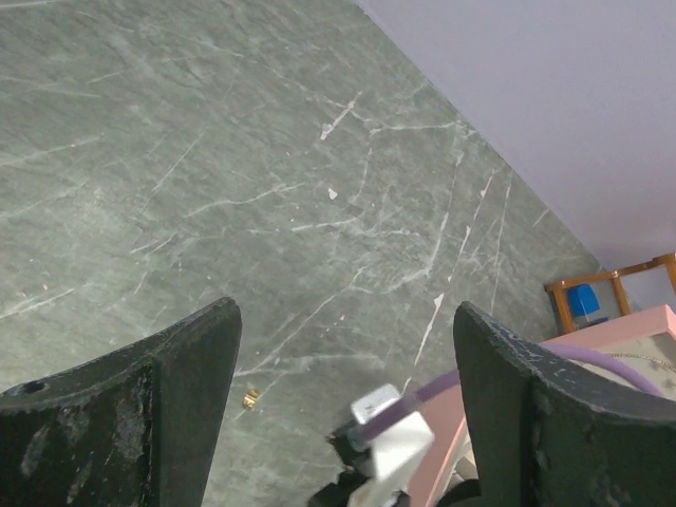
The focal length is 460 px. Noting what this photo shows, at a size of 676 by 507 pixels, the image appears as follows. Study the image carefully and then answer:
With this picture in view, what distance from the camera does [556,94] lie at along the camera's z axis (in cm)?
58.4

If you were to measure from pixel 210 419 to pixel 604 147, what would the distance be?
65.6 centimetres

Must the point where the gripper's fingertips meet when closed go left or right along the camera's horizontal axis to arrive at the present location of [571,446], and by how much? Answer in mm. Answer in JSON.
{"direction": "right", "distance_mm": 32}

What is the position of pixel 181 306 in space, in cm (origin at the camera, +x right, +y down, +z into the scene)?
(-13.1, 4.5, 38.9)

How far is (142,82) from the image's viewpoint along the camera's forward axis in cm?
42.8

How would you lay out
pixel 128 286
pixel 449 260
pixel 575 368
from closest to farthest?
1. pixel 575 368
2. pixel 128 286
3. pixel 449 260

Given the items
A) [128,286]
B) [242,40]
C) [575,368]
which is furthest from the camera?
[242,40]

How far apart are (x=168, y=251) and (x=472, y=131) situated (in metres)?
0.48

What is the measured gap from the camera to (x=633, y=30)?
491 millimetres

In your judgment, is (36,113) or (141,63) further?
(141,63)

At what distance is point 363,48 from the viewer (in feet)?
1.96

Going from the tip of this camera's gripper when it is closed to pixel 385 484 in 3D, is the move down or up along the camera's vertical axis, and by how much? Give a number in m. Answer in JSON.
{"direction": "down", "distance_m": 0.117}

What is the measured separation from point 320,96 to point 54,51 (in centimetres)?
26.0

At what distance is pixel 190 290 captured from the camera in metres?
0.40

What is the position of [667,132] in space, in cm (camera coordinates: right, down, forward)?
(41.9, -15.4, 55.2)

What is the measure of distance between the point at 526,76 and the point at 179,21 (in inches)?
16.76

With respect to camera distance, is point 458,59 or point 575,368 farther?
point 458,59

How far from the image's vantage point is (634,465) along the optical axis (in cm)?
5.0

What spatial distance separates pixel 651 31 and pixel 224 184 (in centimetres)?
49.2

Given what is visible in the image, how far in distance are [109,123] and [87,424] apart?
1.293ft

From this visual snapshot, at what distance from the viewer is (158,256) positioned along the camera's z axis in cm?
39.2

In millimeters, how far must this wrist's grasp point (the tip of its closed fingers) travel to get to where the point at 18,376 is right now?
289

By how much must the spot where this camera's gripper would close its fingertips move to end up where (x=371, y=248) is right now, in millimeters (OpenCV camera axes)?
(35, -24, 359)

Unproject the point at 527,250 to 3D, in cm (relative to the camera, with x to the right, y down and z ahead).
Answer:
(28.0, -0.4, 65.7)

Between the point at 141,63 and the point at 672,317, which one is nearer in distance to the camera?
the point at 672,317

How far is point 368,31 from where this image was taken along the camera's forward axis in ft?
2.00

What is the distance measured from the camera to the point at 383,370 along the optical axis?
0.47 metres
